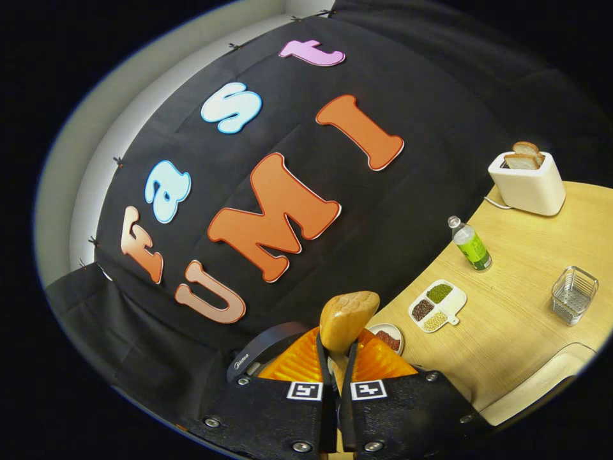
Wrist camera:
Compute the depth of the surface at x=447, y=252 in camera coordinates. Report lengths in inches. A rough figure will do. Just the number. 23
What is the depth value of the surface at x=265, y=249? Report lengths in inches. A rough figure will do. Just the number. 25
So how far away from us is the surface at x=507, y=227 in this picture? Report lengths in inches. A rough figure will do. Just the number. 15
